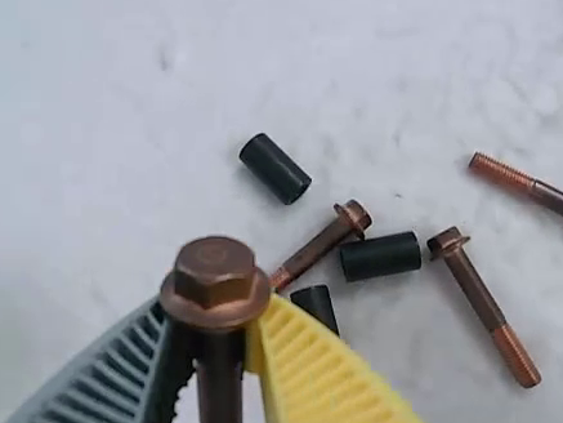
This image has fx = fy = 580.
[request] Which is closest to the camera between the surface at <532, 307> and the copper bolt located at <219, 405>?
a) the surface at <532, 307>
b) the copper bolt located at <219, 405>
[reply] b
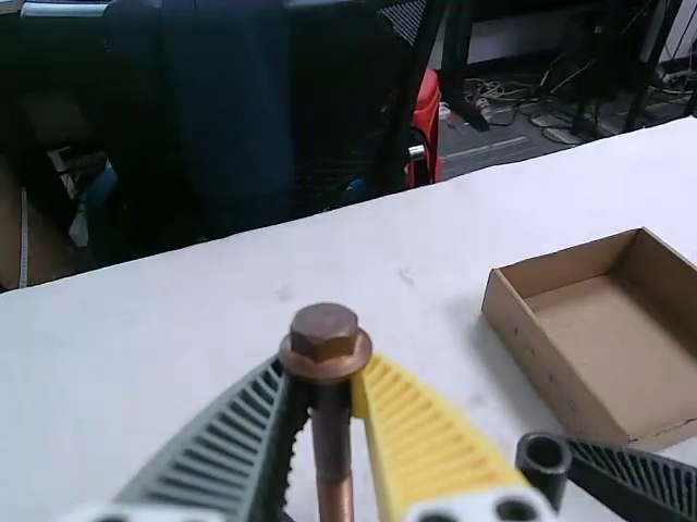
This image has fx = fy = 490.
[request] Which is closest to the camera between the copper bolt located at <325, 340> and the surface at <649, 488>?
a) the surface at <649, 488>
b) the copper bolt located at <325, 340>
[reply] b
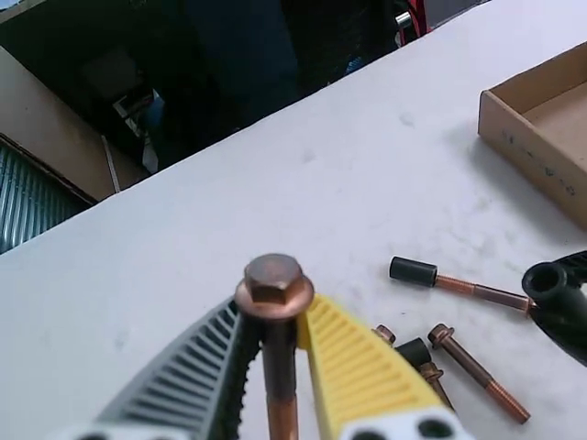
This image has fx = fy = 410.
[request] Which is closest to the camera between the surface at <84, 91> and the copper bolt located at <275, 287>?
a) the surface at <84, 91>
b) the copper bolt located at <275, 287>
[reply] b
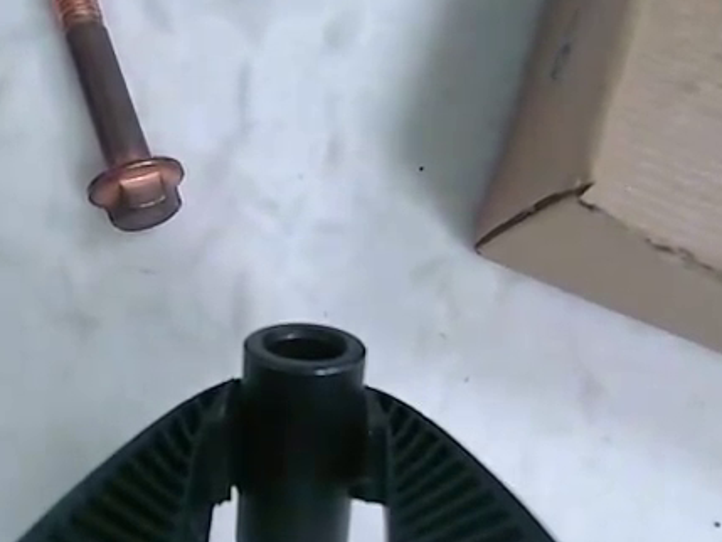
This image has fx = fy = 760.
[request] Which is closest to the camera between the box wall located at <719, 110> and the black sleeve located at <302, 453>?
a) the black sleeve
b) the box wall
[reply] a
